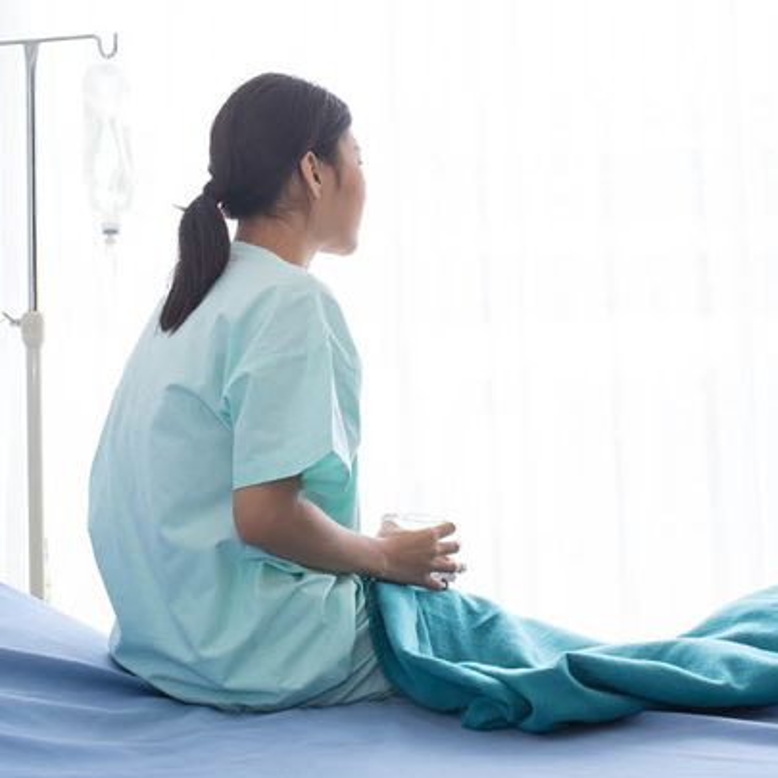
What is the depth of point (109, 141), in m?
2.26
